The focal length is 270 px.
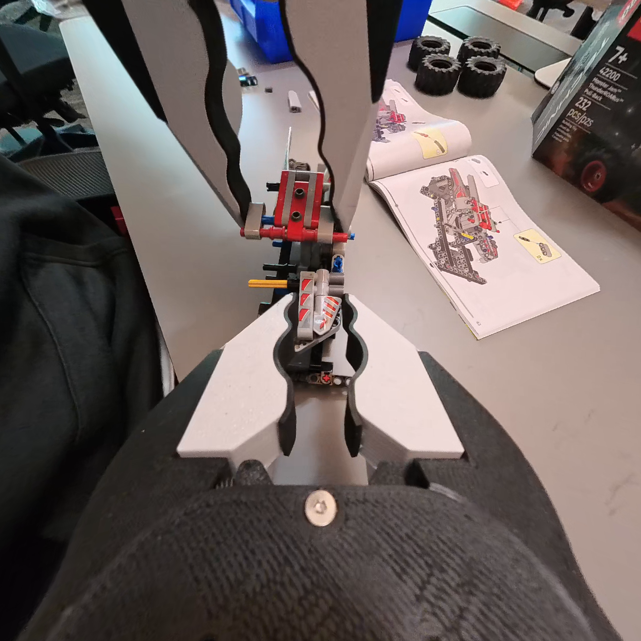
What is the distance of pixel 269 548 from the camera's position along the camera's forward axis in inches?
1.76

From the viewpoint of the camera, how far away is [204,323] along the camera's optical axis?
0.213 m

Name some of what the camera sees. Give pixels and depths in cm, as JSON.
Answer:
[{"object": "model", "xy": [298, 204], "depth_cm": 14.7}, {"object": "grey table", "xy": [520, 399], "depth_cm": 18.9}, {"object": "blue bin", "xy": [267, 31], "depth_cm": 37.0}, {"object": "open instruction booklet", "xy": [485, 242], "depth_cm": 25.3}]

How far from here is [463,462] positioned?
61 millimetres

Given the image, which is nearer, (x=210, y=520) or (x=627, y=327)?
(x=210, y=520)

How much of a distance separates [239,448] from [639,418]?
10.57 inches

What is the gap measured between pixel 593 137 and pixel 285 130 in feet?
1.053

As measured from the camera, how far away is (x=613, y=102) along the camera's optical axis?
0.239m

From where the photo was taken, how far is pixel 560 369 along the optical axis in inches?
7.84

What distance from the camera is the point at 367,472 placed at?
16.7 centimetres

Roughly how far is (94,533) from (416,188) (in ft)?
1.030

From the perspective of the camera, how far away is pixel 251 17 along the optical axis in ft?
1.204

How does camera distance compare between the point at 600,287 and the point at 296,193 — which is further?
the point at 600,287

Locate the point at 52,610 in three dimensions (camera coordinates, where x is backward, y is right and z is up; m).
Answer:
(-0.041, -0.041, -0.045)

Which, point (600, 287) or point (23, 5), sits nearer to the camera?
point (600, 287)

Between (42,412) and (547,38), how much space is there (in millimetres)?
819

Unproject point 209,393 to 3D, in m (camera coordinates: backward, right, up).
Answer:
(-0.077, -0.032, -0.021)

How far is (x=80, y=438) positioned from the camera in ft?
0.542
